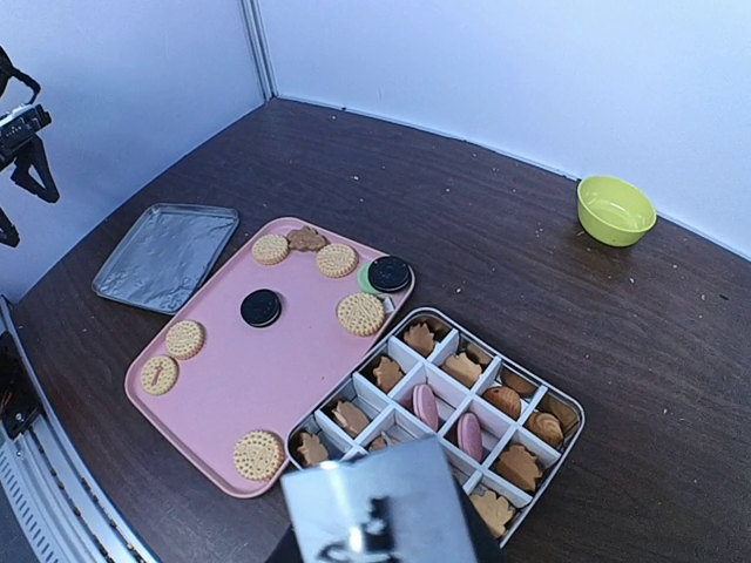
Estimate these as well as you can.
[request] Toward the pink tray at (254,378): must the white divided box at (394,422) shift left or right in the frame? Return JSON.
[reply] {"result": "left"}
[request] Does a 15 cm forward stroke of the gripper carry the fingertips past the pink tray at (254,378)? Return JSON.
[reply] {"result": false}
